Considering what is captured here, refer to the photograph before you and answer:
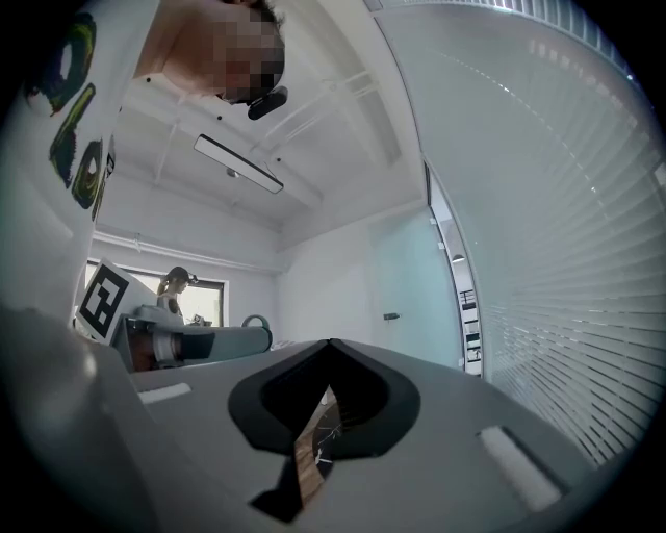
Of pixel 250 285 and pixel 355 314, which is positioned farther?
pixel 250 285

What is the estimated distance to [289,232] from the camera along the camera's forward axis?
351.4cm

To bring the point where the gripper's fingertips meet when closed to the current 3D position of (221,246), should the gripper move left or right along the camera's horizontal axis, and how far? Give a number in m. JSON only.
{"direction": "left", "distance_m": 1.980}

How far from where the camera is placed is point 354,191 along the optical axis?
2790 mm

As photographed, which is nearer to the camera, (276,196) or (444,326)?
(444,326)

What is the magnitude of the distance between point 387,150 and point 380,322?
2.844m

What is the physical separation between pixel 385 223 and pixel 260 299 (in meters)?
2.810

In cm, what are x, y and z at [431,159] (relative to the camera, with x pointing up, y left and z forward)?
(83.9, -79.2, 100.4)

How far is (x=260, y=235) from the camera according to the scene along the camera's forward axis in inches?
126.68

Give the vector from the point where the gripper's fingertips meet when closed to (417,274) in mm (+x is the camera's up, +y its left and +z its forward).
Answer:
(-87, -1111, 1788)

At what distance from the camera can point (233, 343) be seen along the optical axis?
106 mm

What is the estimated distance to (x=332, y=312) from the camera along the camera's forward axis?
2.475 m

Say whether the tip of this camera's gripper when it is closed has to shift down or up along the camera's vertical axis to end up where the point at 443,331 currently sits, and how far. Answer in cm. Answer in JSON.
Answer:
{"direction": "down", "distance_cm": 77.8}

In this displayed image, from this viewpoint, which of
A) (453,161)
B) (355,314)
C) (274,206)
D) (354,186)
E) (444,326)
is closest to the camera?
(453,161)

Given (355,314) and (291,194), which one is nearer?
(355,314)

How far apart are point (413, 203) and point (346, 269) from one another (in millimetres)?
1457

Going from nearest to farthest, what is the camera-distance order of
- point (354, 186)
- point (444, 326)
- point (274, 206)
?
point (444, 326), point (354, 186), point (274, 206)

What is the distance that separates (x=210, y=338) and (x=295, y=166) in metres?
2.980

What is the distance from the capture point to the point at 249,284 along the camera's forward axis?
2972mm

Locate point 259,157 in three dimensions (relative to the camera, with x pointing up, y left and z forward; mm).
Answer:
(1552, 1077, 1911)

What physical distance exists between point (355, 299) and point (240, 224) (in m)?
2.642

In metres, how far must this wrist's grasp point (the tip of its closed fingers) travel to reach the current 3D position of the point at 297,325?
3.036

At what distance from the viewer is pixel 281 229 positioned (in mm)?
3700

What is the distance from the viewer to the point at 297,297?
2979 mm

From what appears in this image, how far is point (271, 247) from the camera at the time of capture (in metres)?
3.375

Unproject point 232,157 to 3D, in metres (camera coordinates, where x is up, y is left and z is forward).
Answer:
(1.240, 1.177, 1.436)

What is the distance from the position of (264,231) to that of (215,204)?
1178 mm
